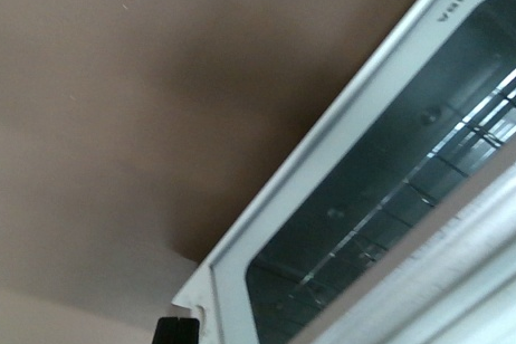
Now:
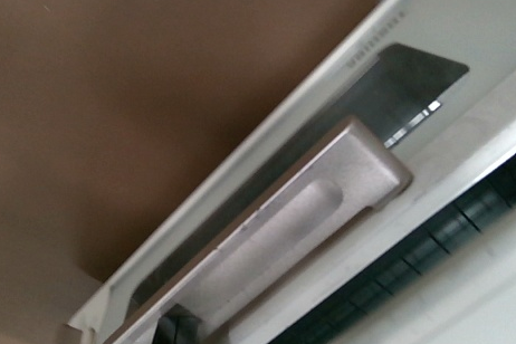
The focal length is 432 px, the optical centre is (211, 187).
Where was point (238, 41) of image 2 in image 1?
[312, 9]
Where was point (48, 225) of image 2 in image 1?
[142, 213]
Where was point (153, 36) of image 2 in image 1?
[228, 16]
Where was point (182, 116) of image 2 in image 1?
[261, 92]
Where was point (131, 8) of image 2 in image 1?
out of view
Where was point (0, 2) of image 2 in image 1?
[82, 7]
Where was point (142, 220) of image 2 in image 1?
[229, 198]
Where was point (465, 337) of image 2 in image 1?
out of view
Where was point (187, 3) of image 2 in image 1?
out of view
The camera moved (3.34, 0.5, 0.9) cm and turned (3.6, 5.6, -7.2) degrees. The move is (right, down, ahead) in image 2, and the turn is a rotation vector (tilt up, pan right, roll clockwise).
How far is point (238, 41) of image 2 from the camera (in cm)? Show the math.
Same point in image 1: (312, 9)
Lens distortion: small
Without the rotation = (312, 9) rotated by (-3.6, -5.6, 7.2) degrees = (285, 54)
Parallax in x = 285 - 238 = 47 px
Pixels from centre = 285 - 211 = 74 px
Depth = (focal length * move right - pixels from centre * move ahead) / parallax = (432 * 3.34 - 74 * 0.9) / 47 = (1442.88 - 66.6) / 47 = 1376.28 / 47 = 29.3 cm
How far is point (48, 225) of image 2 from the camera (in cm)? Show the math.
Same point in image 1: (142, 213)
Lens distortion: small
Without the rotation = (142, 213) rotated by (-3.6, -5.6, 7.2) degrees = (93, 229)
Parallax in x = 93 - 48 = 45 px
Pixels from centre = 93 - 211 = -118 px
Depth = (focal length * move right - pixels from centre * move ahead) / parallax = (432 * 3.34 - (-118) * 0.9) / 45 = (1442.88 - (-106.2)) / 45 = 1549.08 / 45 = 34.4 cm
